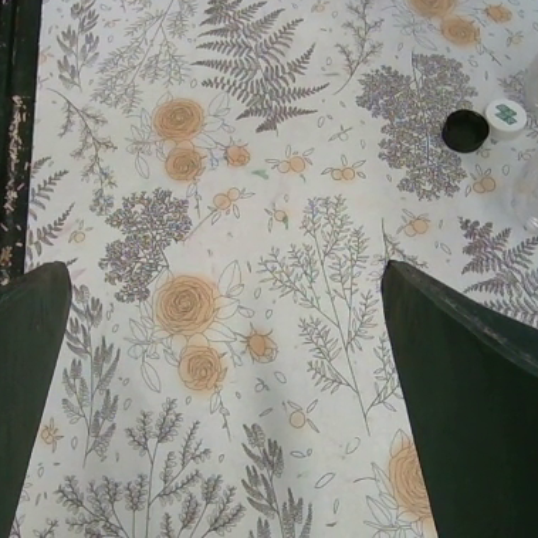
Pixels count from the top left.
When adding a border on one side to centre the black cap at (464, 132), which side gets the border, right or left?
right
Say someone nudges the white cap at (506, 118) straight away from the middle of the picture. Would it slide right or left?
right
